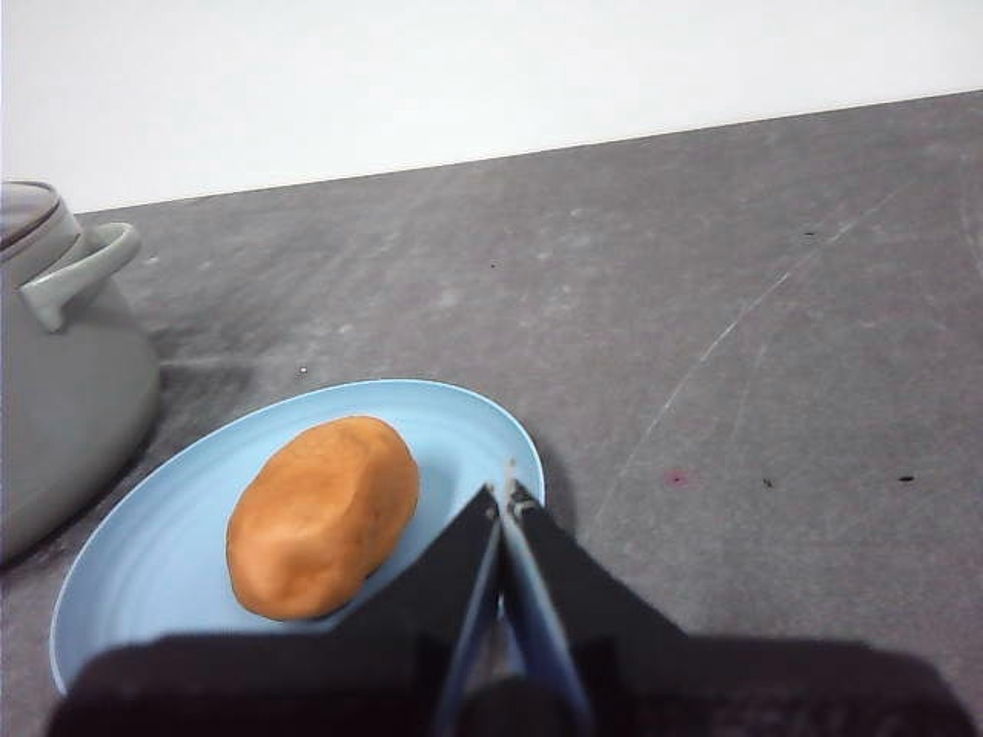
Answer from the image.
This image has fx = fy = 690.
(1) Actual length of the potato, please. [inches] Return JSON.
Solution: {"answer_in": 3.4}
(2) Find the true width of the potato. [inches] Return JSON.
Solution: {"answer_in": 2.3}
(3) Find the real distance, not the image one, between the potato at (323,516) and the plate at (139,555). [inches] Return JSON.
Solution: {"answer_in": 4.7}
